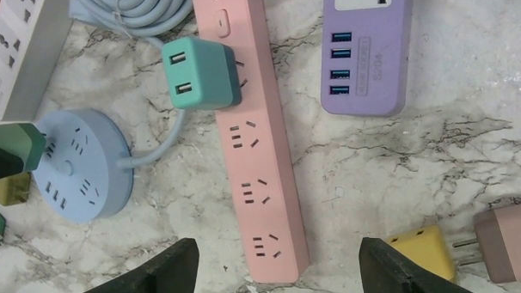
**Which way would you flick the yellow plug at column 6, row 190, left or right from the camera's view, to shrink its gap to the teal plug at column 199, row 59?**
right

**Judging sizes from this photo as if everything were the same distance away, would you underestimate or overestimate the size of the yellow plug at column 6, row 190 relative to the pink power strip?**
underestimate

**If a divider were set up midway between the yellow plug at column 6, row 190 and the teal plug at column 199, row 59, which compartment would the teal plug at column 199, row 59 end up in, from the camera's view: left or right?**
right

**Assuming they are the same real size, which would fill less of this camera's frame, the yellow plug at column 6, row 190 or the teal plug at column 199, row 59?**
the yellow plug

